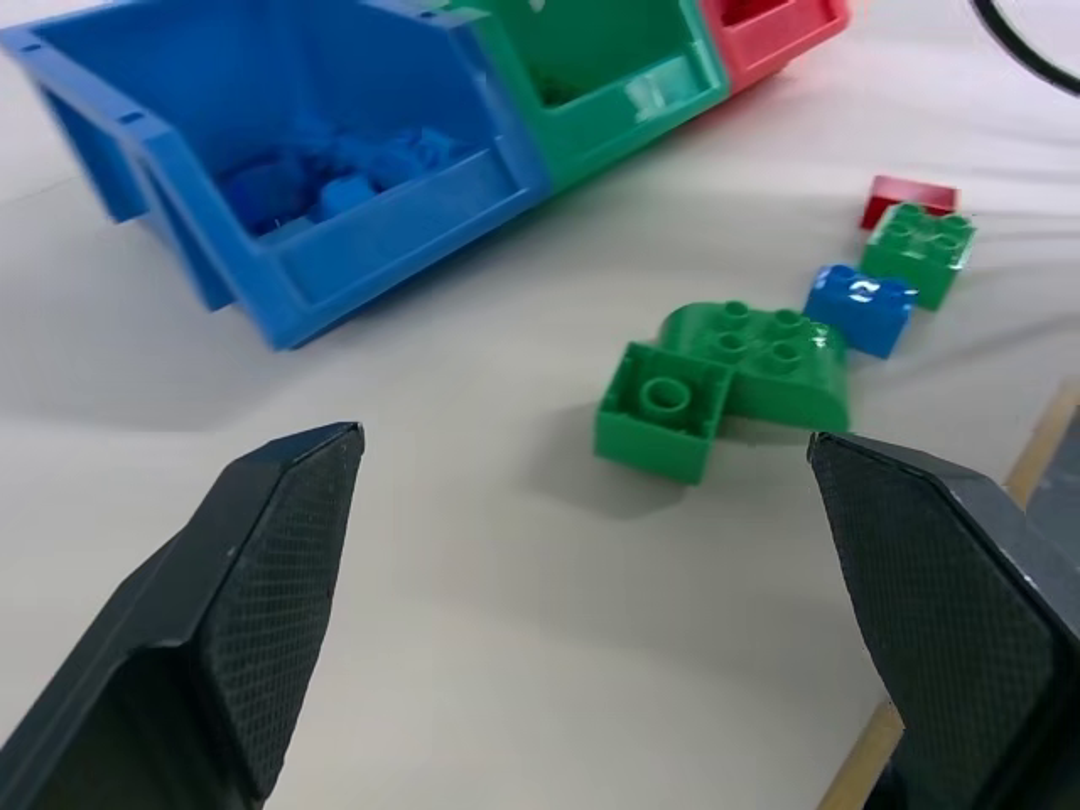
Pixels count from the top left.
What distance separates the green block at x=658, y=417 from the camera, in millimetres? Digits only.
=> 182
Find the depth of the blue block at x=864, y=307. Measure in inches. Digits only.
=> 8.7
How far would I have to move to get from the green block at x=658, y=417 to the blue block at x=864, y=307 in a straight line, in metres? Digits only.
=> 0.092
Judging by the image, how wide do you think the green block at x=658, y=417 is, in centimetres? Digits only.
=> 3.2
